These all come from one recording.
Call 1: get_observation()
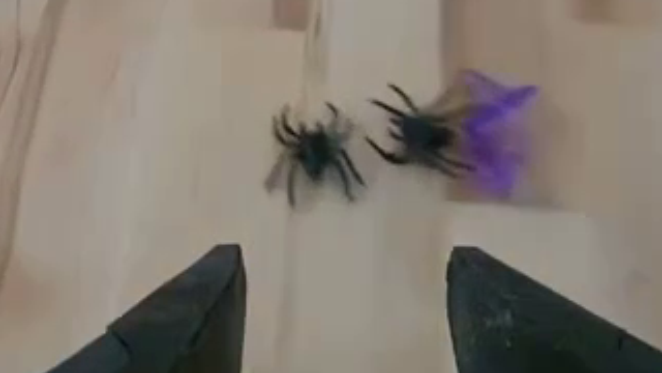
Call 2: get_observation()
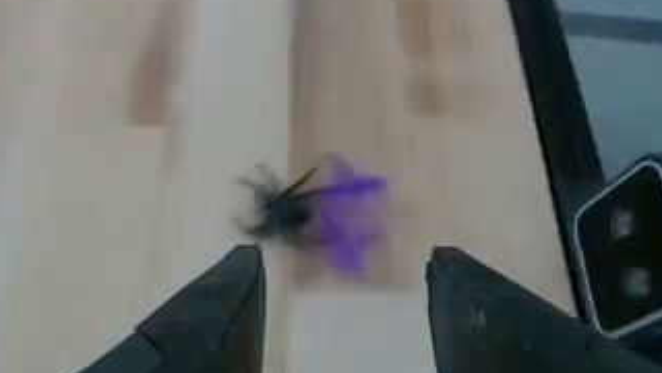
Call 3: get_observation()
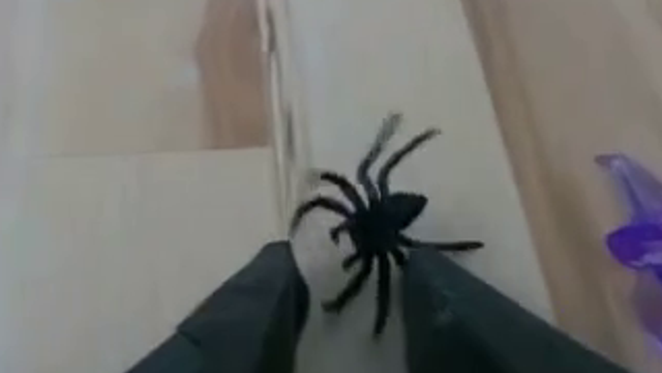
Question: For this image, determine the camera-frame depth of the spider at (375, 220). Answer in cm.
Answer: In this image, the depth of the spider at (375, 220) is roughly 11.7 cm.

